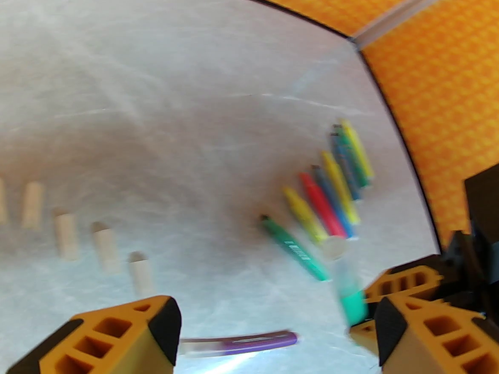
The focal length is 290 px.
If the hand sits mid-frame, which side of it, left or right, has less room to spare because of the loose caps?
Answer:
left
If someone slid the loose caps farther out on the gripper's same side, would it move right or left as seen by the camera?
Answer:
left
